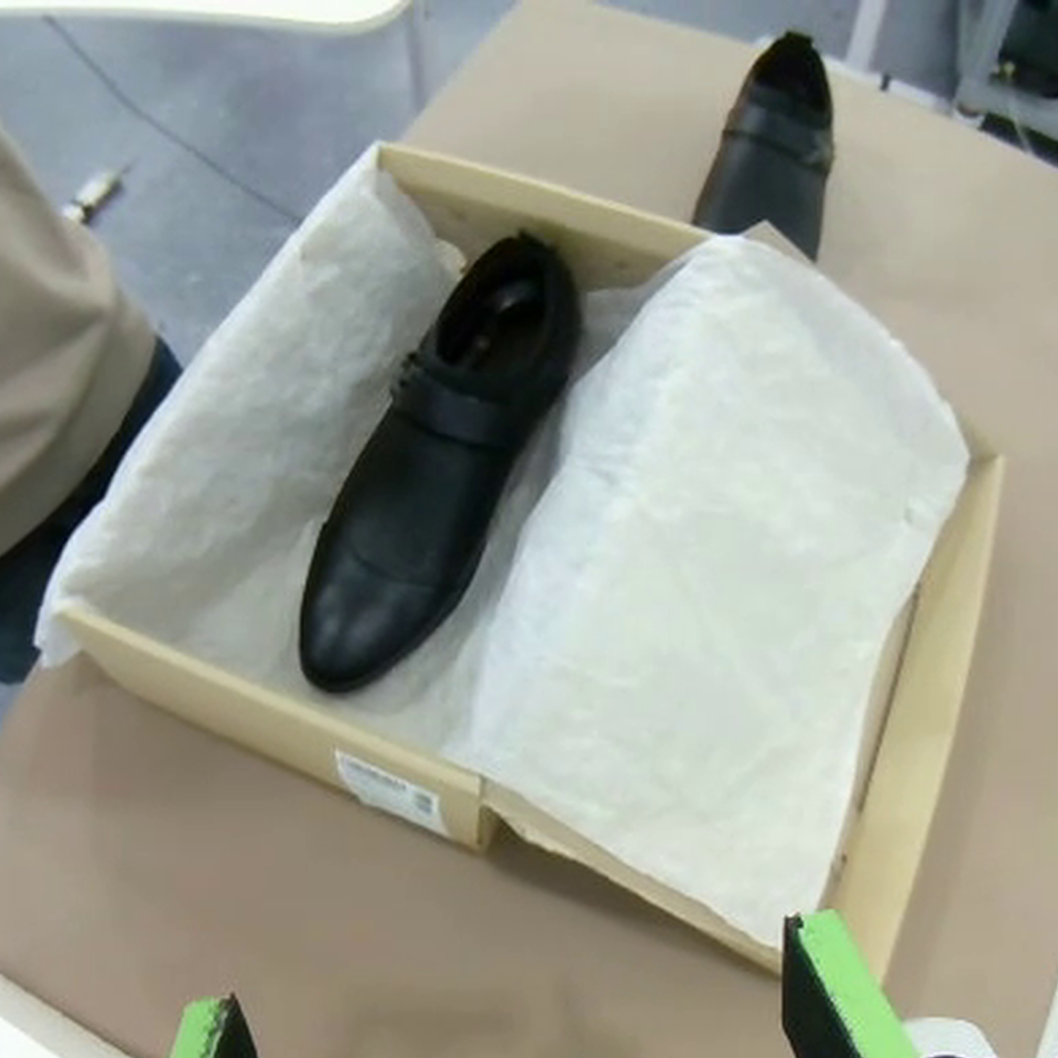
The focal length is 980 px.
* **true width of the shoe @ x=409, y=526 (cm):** 7.5
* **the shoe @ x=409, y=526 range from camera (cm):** 50.1
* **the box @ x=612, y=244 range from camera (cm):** 52.1
